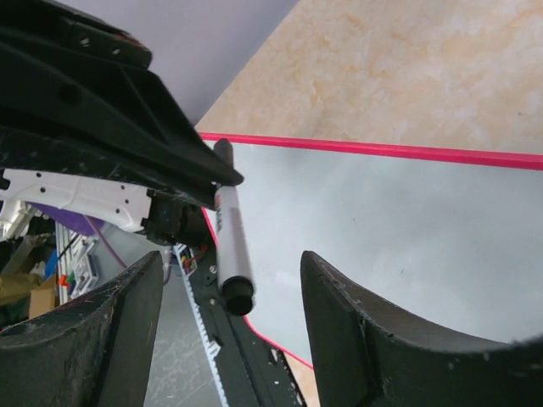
Please verify whether the lens is less than 30 centimetres from pixel (489,292).
=> yes
what is distance of pixel (26,51) to the camera
I need it in centimetres. A rough figure will do. Say it as you would aloud.
=> thirteen centimetres
Please estimate how far pixel (111,312) lies from pixel (489,292). I need it in centimetres. A rough figure will do. Say it as you would aloud.
=> twenty-two centimetres
Of the two, pixel (111,312) and pixel (453,290), which one is farther back?
=> pixel (453,290)
